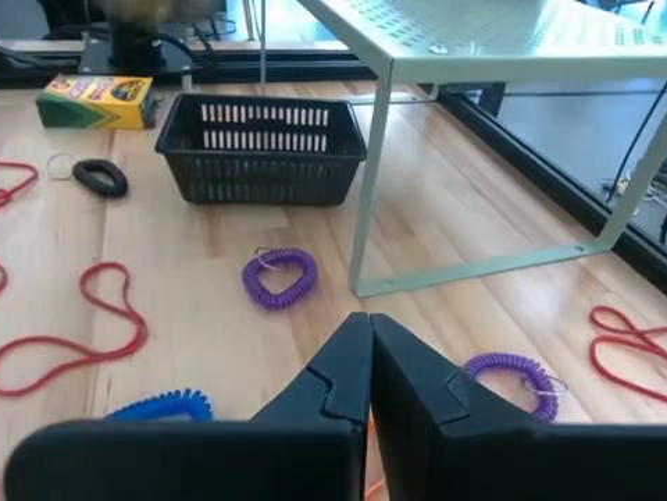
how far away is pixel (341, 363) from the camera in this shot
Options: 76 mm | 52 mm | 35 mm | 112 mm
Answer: 76 mm
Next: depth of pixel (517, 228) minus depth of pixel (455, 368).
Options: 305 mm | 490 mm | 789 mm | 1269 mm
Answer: 305 mm
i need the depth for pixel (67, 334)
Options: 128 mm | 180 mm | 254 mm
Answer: 254 mm
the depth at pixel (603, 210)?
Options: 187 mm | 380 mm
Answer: 380 mm
